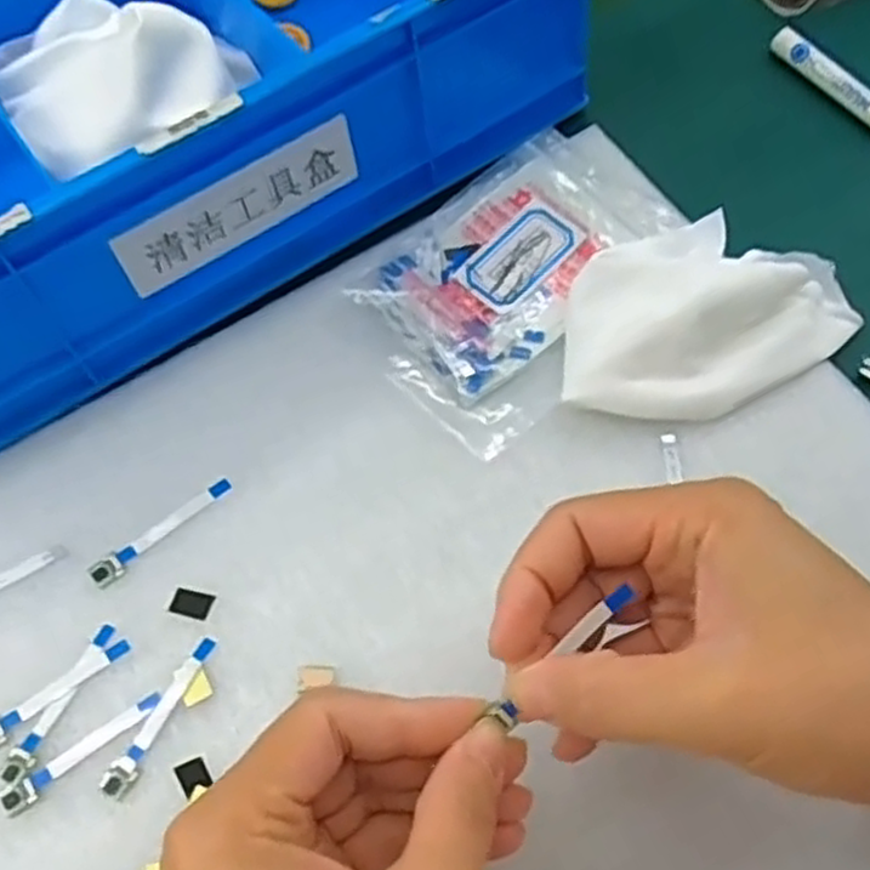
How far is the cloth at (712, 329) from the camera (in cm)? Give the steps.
Endpoints: (562, 399), (846, 298)
Actual size ≈ 11.5 cm
Size in pixels = sqrt((846 - 562)^2 + (399 - 298)^2) = 301 px
Focal length ≈ 890 px
Distance from the camera = focal length * actual size / size in pixels = 890 * 11.5 / 301 = 34.0 cm
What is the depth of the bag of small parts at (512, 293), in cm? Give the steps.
Endpoints: (404, 391), (637, 168)
Actual size ≈ 13.2 cm
Size in pixels = sqrt((637 - 404)^2 + (391 - 168)^2) = 323 px
Distance from the camera = focal length * actual size / size in pixels = 890 * 13.2 / 323 = 36.4 cm
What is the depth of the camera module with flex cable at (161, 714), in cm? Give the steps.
Endpoints: (215, 640), (107, 795)
Actual size ≈ 6.4 cm
Size in pixels = sqrt((215 - 107)^2 + (795 - 640)^2) = 189 px
Distance from the camera = focal length * actual size / size in pixels = 890 * 6.4 / 189 = 30.1 cm
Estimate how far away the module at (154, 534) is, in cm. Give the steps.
Endpoints: (92, 580), (231, 486)
Actual size ≈ 6.2 cm
Size in pixels = sqrt((231 - 92)^2 + (580 - 486)^2) = 168 px
Distance from the camera = focal length * actual size / size in pixels = 890 * 6.2 / 168 = 32.8 cm
